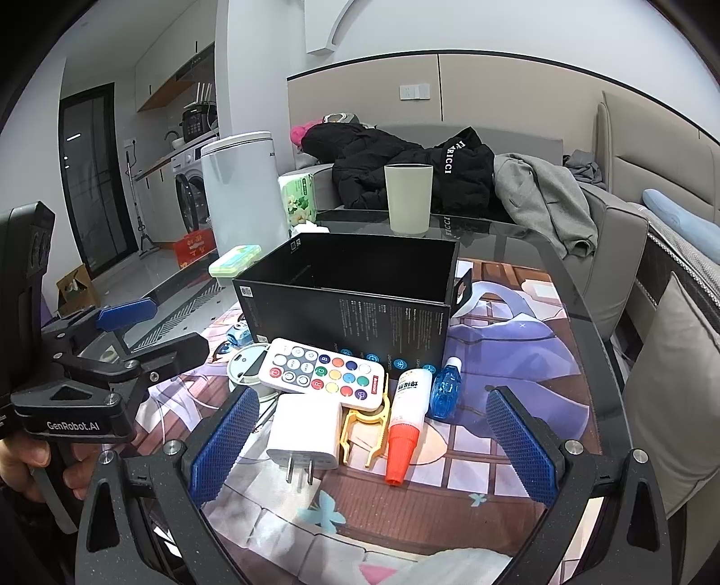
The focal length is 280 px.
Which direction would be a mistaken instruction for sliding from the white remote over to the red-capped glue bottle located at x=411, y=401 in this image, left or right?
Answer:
Left
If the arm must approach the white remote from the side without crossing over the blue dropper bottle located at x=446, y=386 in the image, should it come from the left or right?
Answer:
Left
